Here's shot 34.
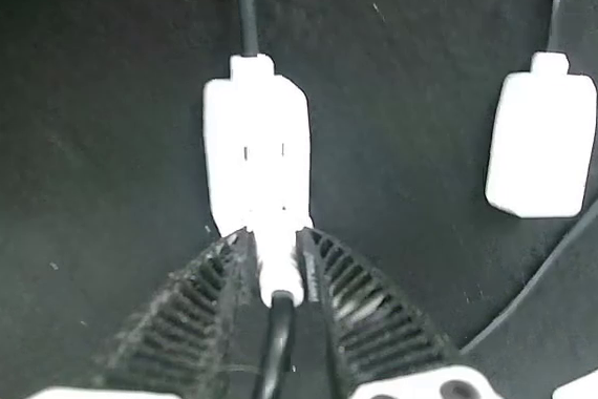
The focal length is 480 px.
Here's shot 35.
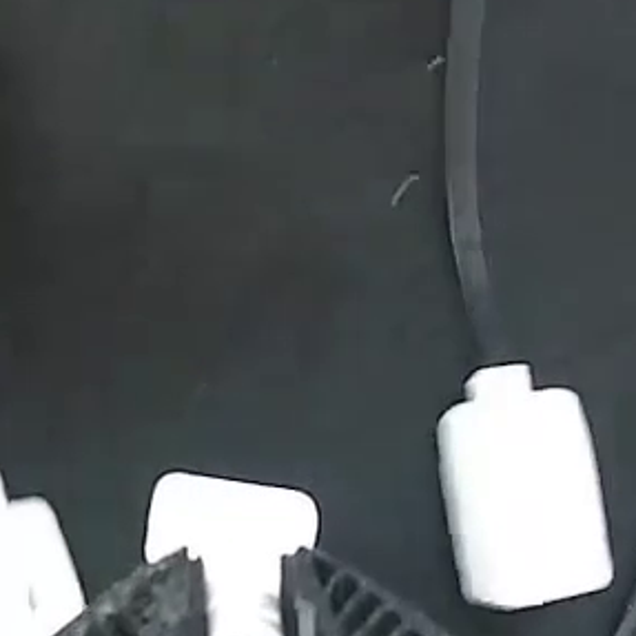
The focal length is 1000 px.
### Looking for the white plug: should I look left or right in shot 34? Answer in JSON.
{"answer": "right"}

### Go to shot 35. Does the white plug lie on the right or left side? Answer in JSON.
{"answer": "right"}

